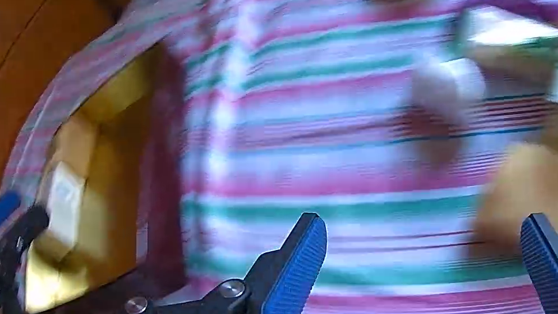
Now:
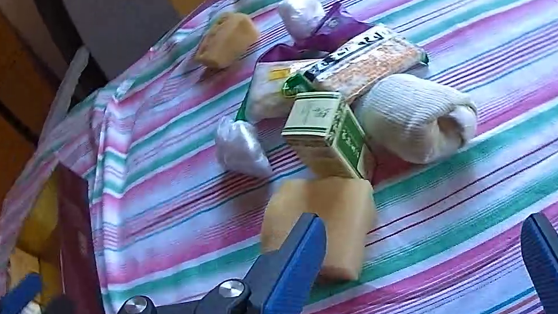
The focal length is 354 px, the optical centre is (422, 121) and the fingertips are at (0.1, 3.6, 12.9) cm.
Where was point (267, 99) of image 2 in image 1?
[497, 48]
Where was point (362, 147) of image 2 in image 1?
out of view
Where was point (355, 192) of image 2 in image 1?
out of view
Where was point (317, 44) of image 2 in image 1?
[531, 10]
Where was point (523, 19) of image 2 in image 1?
out of view
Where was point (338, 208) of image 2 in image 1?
out of view
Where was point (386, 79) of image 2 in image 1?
out of view
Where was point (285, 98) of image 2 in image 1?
[512, 53]
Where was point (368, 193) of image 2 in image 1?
out of view
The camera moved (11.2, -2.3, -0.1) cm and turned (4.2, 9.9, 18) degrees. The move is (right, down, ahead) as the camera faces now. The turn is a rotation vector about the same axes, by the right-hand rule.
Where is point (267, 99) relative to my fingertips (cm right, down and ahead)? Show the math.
In image 1: (497, 48)
Lens distortion: too large to triangulate
Depth ≈ 26.3 cm
Right of the camera ≈ -12.4 cm
Down from the camera ≈ -1.7 cm
Offset = (right, down, depth) − fingertips = (-12.4, -1.7, 26.3) − (0.1, 3.6, 12.9) = (-12.5, -5.3, 13.4) cm
Is that point where the fingertips would close? no
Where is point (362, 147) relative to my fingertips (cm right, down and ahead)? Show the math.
In image 1: out of view, so can't triangulate
Depth ≈ 22.5 cm
Right of the camera = (x − centre x) × depth / focal length = (362 − 422) × 22.5 / 354 = -3.8 cm
Down from the camera = (y − centre y) × depth / focal length = (147 − 121) × 22.5 / 354 = 1.7 cm
Offset = (right, down, depth) − fingertips = (-3.8, 1.7, 22.5) − (0.1, 3.6, 12.9) = (-3.9, -1.9, 9.6) cm
Is that point where the fingertips would close? no
